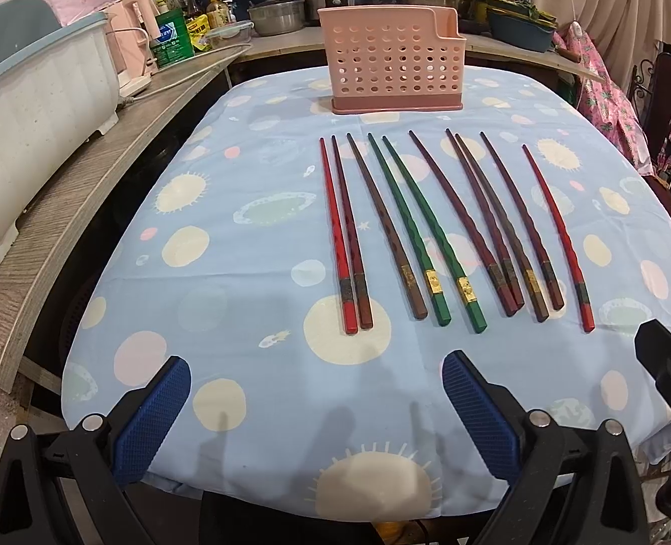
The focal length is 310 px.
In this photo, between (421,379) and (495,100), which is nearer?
(421,379)

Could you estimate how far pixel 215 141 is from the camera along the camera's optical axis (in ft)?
1.201

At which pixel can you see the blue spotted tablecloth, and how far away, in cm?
(222,291), 21.7 cm

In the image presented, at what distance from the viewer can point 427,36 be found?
0.925ft

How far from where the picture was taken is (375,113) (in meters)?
0.359

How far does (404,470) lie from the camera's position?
13.5 cm

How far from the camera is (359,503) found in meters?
0.128

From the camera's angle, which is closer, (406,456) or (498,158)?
(406,456)

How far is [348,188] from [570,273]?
20.8cm

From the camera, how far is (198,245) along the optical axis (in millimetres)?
249

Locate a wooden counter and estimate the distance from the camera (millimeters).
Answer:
(57, 200), 229 millimeters

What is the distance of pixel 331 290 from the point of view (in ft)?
0.688

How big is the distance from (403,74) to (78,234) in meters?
0.403

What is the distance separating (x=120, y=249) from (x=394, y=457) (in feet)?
0.990

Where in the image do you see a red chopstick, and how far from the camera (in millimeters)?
(335, 235), 235 millimeters

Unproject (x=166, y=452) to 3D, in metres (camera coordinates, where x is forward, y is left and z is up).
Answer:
(0.145, 0.101, -0.112)

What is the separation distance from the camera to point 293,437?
0.498 ft

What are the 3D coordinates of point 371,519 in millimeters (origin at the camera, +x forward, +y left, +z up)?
(126, -22, -133)

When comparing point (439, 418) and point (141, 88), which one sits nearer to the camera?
point (439, 418)

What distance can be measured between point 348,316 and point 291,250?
7.4 centimetres

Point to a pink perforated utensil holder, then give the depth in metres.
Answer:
(392, 67), 0.317 metres
